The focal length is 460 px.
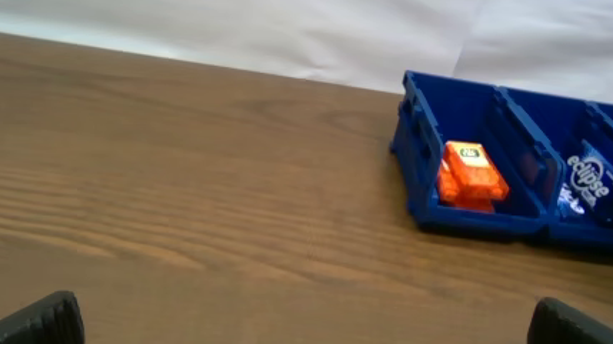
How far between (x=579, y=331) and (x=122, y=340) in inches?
9.93

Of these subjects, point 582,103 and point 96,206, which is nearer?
point 96,206

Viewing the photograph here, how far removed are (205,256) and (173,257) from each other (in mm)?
22

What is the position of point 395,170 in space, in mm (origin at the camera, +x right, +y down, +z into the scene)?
(89, -2, 469)

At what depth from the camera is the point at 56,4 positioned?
573 millimetres

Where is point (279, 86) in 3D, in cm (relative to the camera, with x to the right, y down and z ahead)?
(-3.5, -11.0, 58.9)

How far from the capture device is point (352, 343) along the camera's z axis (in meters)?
0.294

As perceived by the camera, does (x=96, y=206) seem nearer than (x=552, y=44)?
Yes

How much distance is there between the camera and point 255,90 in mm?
566

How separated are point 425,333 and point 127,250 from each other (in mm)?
210

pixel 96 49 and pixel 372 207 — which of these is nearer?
pixel 372 207

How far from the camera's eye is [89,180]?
14.89 inches

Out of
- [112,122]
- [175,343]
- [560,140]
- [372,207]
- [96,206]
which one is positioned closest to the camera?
[175,343]

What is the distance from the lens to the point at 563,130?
1.638 ft

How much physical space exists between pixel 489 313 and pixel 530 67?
0.395 m

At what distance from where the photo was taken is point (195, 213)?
36.7 cm

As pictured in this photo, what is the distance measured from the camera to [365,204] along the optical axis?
0.412 meters

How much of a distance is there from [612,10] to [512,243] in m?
0.360

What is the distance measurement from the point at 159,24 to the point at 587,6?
1.742ft

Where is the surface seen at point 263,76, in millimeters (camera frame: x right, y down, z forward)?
(-57, -127, 607)

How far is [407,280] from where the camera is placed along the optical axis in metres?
0.346

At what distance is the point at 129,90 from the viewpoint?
0.514m

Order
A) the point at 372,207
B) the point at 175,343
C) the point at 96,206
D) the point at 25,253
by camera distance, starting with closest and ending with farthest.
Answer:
the point at 175,343, the point at 25,253, the point at 96,206, the point at 372,207
